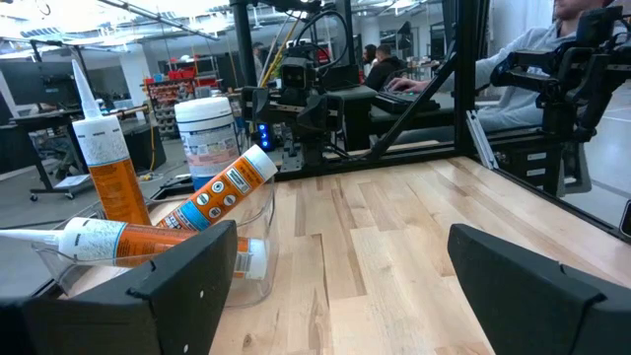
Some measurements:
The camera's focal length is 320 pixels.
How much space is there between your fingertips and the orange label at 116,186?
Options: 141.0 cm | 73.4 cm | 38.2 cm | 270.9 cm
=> 38.2 cm
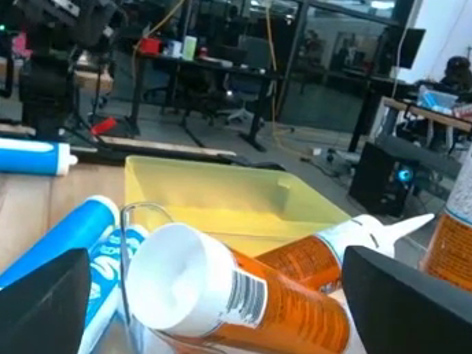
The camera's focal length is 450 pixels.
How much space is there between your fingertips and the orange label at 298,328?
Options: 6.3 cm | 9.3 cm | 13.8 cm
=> 13.8 cm
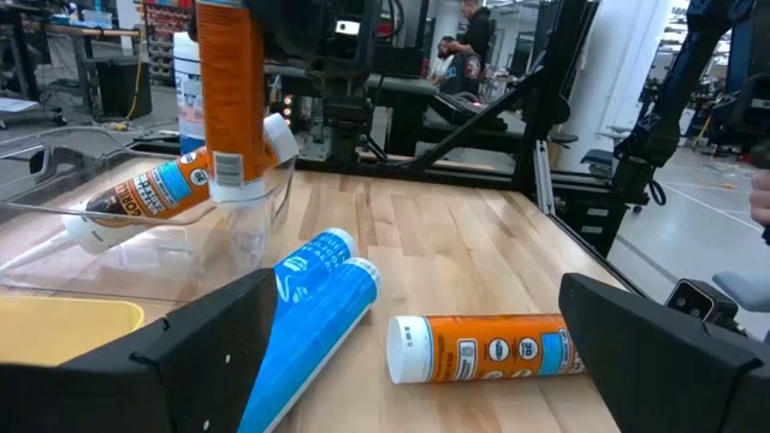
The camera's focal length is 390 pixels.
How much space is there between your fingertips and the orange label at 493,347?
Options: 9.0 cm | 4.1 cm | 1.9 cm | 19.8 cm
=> 19.8 cm
